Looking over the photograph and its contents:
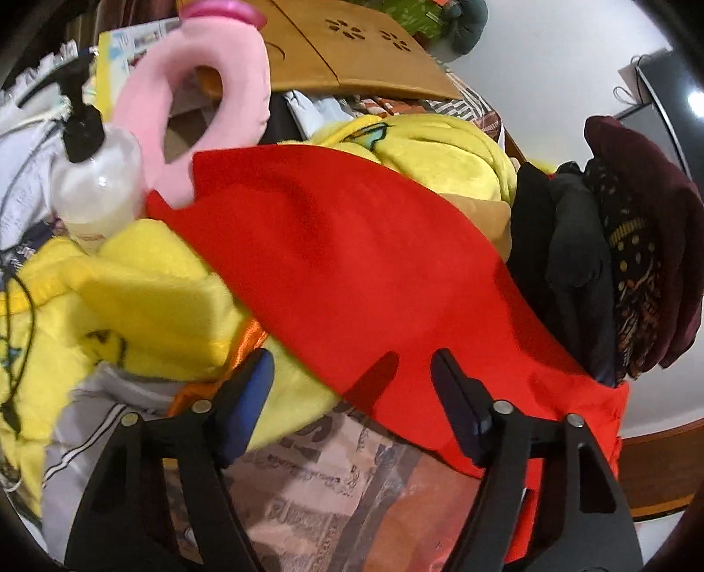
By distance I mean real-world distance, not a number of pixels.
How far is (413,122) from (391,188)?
0.10 m

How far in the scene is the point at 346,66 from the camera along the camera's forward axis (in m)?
0.28

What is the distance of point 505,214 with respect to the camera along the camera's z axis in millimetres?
202

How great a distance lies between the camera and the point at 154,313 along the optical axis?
0.294 feet

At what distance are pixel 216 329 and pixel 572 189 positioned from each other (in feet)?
1.06

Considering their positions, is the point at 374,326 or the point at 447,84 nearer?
the point at 374,326

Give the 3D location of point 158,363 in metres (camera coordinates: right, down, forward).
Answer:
(-0.088, 0.035, 0.096)

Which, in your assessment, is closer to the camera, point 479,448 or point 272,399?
point 479,448

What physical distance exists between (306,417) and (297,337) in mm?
38

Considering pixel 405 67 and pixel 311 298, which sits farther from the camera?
pixel 405 67

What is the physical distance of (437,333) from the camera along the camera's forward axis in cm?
15.6

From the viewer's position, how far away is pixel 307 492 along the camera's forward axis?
0.12 m

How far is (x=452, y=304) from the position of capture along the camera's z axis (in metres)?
0.16

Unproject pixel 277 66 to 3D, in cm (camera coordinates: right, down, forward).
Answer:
(-8.4, -25.0, 22.3)

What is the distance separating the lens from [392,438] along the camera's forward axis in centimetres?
15.3

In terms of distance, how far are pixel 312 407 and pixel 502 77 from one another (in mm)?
1556

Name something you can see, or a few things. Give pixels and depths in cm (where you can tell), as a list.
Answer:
- yellow blanket (145, 299): 8.7 cm
- wooden board (343, 53): 28.2 cm
- pink cushion (207, 119)
- pump bottle (99, 189)
- sleeve (335, 264): 12.6 cm

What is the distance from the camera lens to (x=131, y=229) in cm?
9.8
